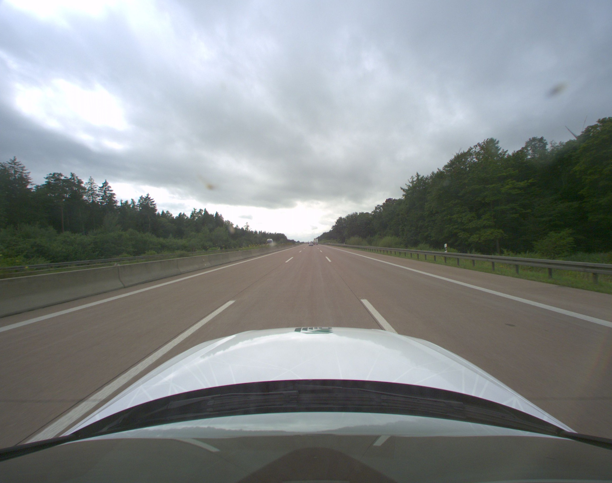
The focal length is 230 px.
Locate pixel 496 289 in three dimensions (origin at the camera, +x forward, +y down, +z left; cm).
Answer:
(697, 147, -567)

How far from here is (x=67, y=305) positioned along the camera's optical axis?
5911 mm

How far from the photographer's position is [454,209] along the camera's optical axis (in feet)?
142

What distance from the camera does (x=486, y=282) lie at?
8.03 meters

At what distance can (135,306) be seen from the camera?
18.4 feet

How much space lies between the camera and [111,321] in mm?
4613

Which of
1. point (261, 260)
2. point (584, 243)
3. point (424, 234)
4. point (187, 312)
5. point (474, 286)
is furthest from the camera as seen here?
point (424, 234)

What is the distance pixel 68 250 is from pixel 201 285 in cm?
5450

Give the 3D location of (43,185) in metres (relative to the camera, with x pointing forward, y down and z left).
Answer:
(75.54, -17.65, 88.05)

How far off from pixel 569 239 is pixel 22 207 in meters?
116

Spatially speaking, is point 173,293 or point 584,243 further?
point 584,243

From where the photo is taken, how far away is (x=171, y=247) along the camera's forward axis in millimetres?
72079

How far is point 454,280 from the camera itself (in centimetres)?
860

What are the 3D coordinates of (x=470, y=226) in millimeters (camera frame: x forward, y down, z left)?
(39877, -2349, -27847)

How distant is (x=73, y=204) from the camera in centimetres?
7583

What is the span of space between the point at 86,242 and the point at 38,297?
5513 centimetres

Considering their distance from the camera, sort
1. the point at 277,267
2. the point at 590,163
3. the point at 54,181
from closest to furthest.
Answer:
the point at 277,267 < the point at 590,163 < the point at 54,181

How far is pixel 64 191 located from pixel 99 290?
311 ft

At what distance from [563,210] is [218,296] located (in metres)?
55.2

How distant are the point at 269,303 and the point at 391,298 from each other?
10.5 feet

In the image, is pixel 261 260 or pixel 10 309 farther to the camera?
pixel 261 260

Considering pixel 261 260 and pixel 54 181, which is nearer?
pixel 261 260

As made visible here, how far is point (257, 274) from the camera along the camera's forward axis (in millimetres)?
11047
